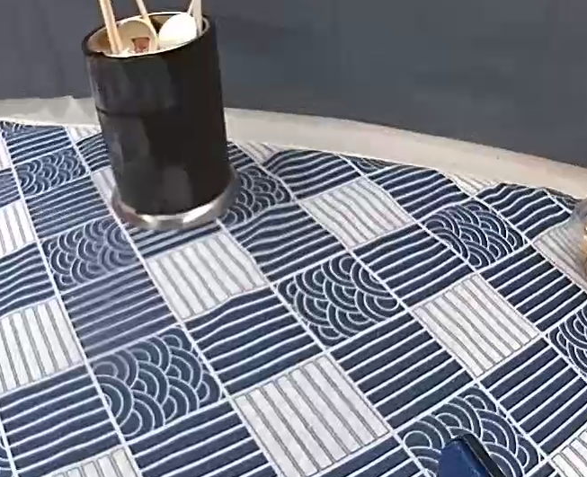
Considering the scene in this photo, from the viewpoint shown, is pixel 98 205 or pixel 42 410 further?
pixel 98 205

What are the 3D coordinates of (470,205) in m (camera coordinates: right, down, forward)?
(0.164, -0.032, 0.493)

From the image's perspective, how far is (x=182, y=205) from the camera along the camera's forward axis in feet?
1.493

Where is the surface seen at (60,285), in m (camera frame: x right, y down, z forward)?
(-0.185, 0.036, 0.413)

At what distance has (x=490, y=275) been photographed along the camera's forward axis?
426mm

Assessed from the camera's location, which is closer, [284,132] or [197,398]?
[197,398]

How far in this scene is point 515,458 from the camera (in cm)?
30.9

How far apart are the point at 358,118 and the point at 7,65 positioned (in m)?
0.454

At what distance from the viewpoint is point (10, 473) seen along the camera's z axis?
0.289 m

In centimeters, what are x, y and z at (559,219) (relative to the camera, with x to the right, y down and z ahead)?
(25.0, -2.2, 47.7)

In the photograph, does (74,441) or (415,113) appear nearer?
(74,441)

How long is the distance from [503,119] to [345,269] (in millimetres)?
243

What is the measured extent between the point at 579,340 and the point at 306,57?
36.4cm

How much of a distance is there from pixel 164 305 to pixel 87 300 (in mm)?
62

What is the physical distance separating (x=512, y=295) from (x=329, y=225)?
16.2 cm

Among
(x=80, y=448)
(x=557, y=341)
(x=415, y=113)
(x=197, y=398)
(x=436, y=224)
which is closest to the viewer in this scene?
(x=80, y=448)

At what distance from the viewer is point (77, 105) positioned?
651 millimetres

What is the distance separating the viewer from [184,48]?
37.8 centimetres

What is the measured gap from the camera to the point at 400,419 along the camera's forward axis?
33.1 centimetres

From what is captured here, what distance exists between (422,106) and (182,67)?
0.262 m

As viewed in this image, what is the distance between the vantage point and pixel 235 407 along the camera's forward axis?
336 mm

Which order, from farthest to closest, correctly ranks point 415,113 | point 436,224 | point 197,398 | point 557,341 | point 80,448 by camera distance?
point 415,113, point 436,224, point 557,341, point 197,398, point 80,448

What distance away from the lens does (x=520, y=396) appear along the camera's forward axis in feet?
1.124
